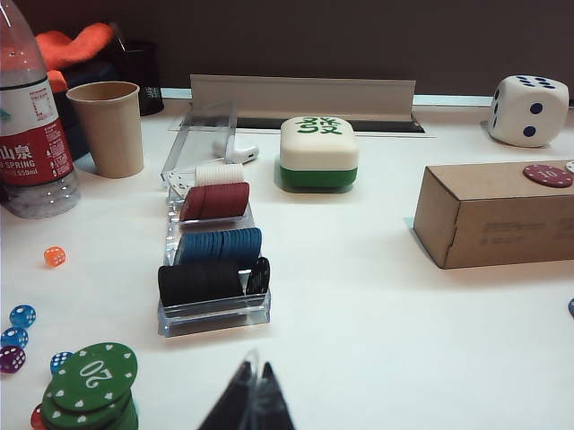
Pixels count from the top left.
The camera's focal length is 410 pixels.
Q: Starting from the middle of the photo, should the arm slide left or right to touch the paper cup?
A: left
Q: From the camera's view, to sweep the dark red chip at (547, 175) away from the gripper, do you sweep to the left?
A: no
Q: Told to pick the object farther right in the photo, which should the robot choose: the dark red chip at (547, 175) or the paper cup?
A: the dark red chip
